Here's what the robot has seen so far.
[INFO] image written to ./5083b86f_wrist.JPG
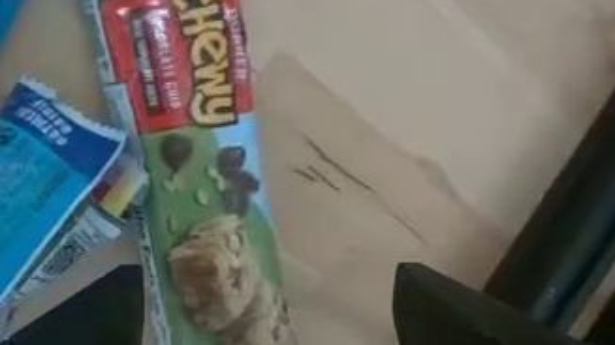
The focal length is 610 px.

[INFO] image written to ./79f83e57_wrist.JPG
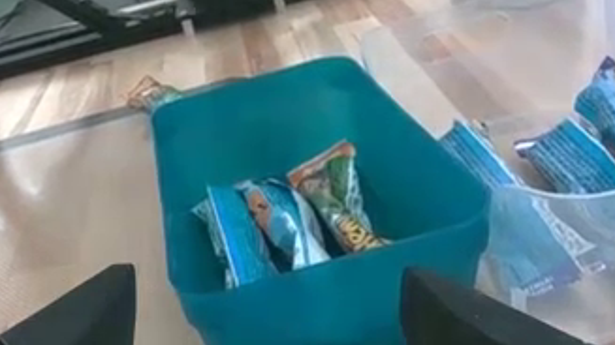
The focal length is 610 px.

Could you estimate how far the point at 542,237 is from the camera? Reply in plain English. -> The distance between the lens and the point at 542,237 is 0.240 metres.
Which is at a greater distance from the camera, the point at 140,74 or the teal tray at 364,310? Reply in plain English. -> Ranking the point at 140,74 and the teal tray at 364,310 by depth, the farther comes out as the point at 140,74.
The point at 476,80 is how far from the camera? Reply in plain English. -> From the lens, the point at 476,80 is about 0.467 metres away.
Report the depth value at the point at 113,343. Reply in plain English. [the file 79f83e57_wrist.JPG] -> The camera depth at the point at 113,343 is 0.085 metres.
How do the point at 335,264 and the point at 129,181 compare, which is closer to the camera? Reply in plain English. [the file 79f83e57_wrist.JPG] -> Weighing the point at 335,264 against the point at 129,181 for camera distance, the nearer is the point at 335,264.
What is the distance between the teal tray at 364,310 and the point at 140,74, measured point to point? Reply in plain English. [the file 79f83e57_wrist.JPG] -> The segment joining the teal tray at 364,310 and the point at 140,74 has a length of 0.453 metres.
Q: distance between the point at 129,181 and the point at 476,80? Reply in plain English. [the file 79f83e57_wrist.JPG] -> distance from the point at 129,181 to the point at 476,80 is roughly 0.264 metres
